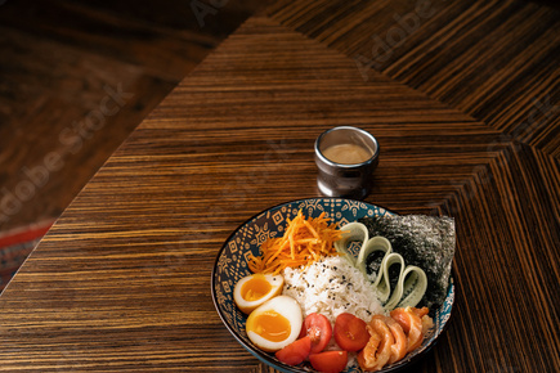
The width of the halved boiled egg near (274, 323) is 4.3 cm.
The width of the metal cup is 6.3 cm.
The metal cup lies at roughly 89.7 cm from the camera.
